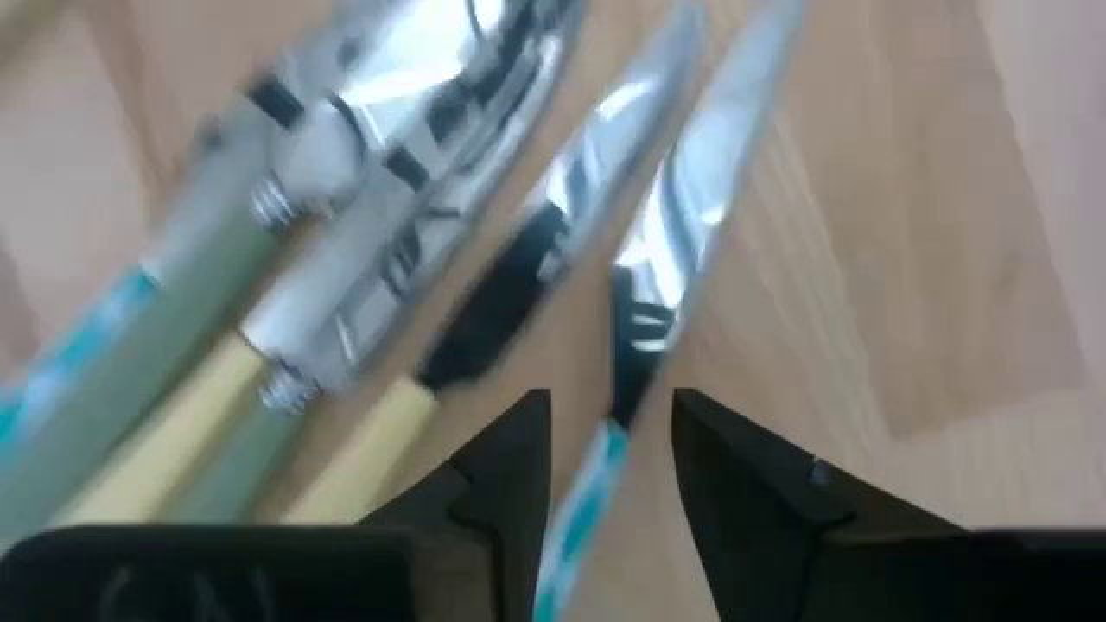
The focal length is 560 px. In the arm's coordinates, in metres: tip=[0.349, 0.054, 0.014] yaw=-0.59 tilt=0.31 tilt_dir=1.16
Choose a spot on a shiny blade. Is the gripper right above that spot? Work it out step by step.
Shiny blade: pixel (571, 201)
Spot straight below the gripper: (606, 391)
Gap right in the picture ≈ -0.008 m
Gap up in the picture ≈ 0.043 m
Picture right, in the arm's axes = (cos(yaw), sin(yaw)) = (cos(-0.59), sin(-0.59)) = (0.831, -0.556)
Picture up, in the arm's axes = (-sin(yaw), cos(yaw)) = (0.556, 0.831)
Move = gap right · picture right + gap up · picture up = -0.008 · (0.831, -0.556) + 0.043 · (0.556, 0.831) = (0.017, 0.040) m
Goal = tip + move = (0.349, 0.054) + (0.017, 0.040) = (0.366, 0.094) m
Length of the move = √(0.017² + 0.040²) = 0.043 m
Lined up (within 0.02 m)? 0.043 ≥ 0.02, so no
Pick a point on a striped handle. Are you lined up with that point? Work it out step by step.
Striped handle: pixel (581, 510)
Spot straight below the gripper: (606, 391)
Gap right in the picture ≈ -0.005 m
Gap up in the picture ≈ -0.028 m
Picture right, in the arm's axes = (cos(yaw), sin(yaw)) = (cos(-0.59), sin(-0.59)) = (0.831, -0.556)
Picture up, in the arm's axes = (-sin(yaw), cos(yaw)) = (0.556, 0.831)
Move = gap right · picture right + gap up · picture up = -0.005 · (0.831, -0.556) + (-0.028) · (0.556, 0.831) = (-0.020, -0.020) m
Goal = tip + move = (0.349, 0.054) + (-0.020, -0.020) = (0.329, 0.034) m
Length of the move = √((-0.020)² + (-0.020)²) = 0.028 m
Lined up (within 0.02 m)? 0.028 ≥ 0.02, so no
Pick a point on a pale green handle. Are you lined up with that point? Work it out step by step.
Pale green handle: pixel (116, 391)
Spot straight below the gripper: (606, 391)
Gap right in the picture ≈ -0.110 m
Gap up in the picture ≈ 0.000 m
Picture right, in the arm's axes = (cos(yaw), sin(yaw)) = (cos(-0.59), sin(-0.59)) = (0.831, -0.556)
Picture up, in the arm's axes = (-sin(yaw), cos(yaw)) = (0.556, 0.831)
Move = gap right · picture right + gap up · picture up = -0.110 · (0.831, -0.556) + 0.000 · (0.556, 0.831) = (-0.091, 0.061) m
Goal = tip + move = (0.349, 0.054) + (-0.091, 0.061) = (0.258, 0.115) m
Length of the move = √((-0.091)² + 0.061²) = 0.110 m
Lined up (within 0.02 m)? 0.110 ≥ 0.02, so no
